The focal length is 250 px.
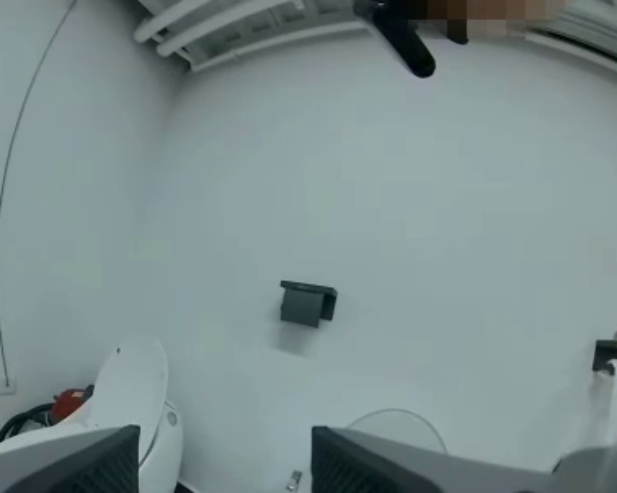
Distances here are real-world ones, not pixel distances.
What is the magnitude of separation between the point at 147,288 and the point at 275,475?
1.062 meters

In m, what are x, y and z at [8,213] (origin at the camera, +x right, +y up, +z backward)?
(-1.154, 0.241, -0.549)

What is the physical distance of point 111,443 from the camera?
3.9 centimetres

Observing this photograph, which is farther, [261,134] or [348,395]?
[261,134]

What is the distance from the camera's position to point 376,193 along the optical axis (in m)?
0.950

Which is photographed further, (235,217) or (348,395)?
(235,217)

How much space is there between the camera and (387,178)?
3.152ft

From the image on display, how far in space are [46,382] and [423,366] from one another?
1.588 metres

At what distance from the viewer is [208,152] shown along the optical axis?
1250 mm

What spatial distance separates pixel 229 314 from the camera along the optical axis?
0.914m

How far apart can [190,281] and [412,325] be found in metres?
0.897

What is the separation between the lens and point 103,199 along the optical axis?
1.010m

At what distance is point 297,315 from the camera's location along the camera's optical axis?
763mm

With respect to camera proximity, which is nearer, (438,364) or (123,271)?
(438,364)

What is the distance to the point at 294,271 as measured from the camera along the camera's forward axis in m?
0.916

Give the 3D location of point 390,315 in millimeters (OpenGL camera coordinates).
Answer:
(272, -211, -797)

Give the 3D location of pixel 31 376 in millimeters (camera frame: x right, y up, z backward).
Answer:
(-1204, -520, -532)

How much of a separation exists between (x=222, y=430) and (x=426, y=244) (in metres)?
1.015

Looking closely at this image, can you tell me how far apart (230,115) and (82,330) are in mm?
1407

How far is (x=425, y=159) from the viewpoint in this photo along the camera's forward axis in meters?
0.955
